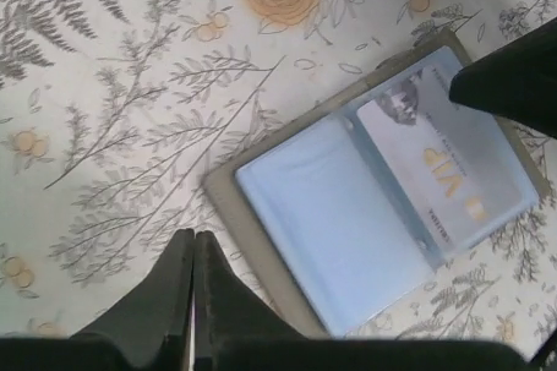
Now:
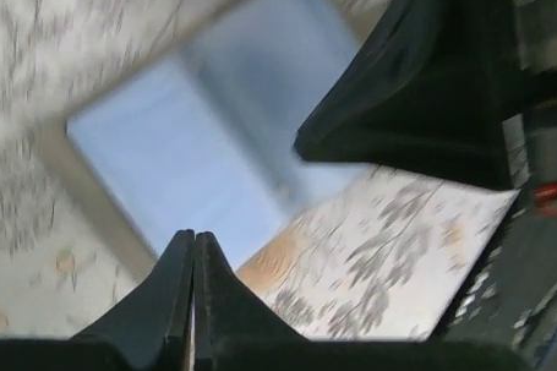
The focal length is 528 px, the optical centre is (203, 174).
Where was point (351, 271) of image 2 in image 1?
hidden
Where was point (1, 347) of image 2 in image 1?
on the gripper
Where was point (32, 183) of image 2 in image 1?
[110, 225]
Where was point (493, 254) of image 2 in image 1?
[549, 357]
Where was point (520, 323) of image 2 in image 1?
out of view
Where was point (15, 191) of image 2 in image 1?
[94, 231]
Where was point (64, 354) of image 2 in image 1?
on the gripper
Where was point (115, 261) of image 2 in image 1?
hidden
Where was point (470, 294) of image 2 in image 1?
out of view
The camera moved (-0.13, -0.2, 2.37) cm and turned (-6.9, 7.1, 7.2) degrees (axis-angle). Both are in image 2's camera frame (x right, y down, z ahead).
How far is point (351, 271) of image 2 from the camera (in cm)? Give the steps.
Same point in image 1: hidden, so can't triangulate
Estimated depth: about 26.6 cm
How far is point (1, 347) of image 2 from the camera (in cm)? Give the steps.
Same point in image 1: it moves with the camera, so can't triangulate
Estimated depth: about 3.3 cm
